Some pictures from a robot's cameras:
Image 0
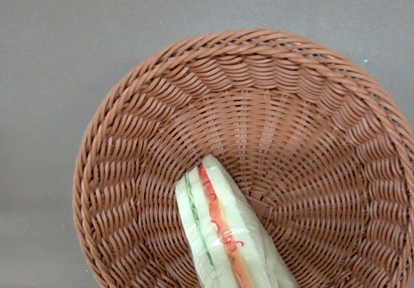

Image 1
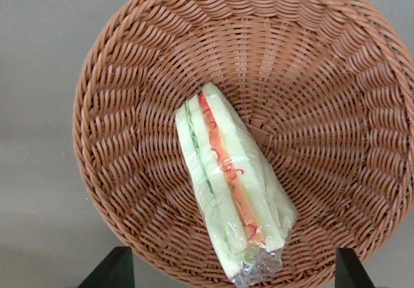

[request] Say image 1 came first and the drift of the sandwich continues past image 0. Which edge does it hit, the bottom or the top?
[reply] the bottom
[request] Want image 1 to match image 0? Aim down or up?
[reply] up
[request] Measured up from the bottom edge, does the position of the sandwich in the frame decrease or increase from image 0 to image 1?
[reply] increase
